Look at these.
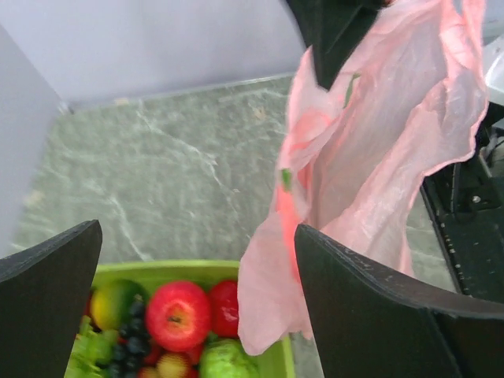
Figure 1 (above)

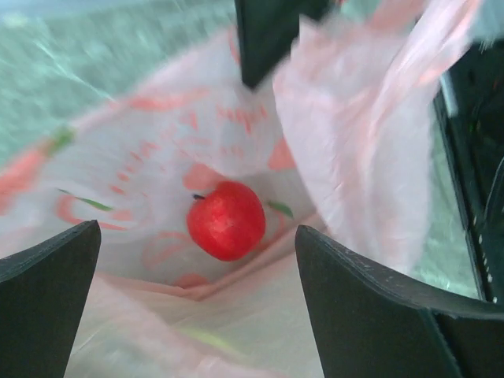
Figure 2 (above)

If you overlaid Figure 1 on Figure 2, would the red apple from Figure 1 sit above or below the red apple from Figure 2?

Below

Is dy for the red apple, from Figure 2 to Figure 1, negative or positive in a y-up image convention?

Negative

